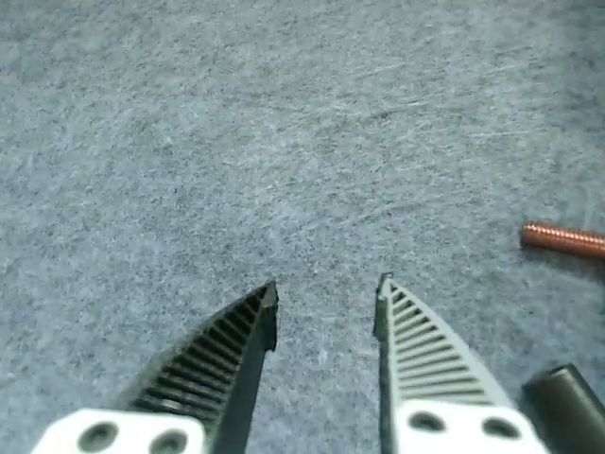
I need to know which is nearer the camera, the point at (229, 121) or the point at (324, 190).
point at (324, 190)
Next, the distance between the point at (229, 121) and the point at (96, 207). Report lengths in millimeters. Leave out the unit.
83
How far away does the point at (419, 280) sit from the point where this was shot? Report lengths in millimeters. Leave out the unit.
169
Distance between the point at (324, 190) and the point at (87, 20) please
Report lengths in millimeters. Leave out the unit.
221
how far away is the point at (96, 207) from the camera in this shot
Report lengths in millimeters. Leave out the unit.
225
nearer the camera? the point at (87, 20) or the point at (75, 234)
point at (75, 234)
Looking at this photo, what's the depth of the point at (467, 321)? Report lengths in millimeters. Leave out the unit.
159
Between the point at (75, 234) and the point at (467, 321), what's the distance? Report lengths in millimeters. Leave out the unit.
193
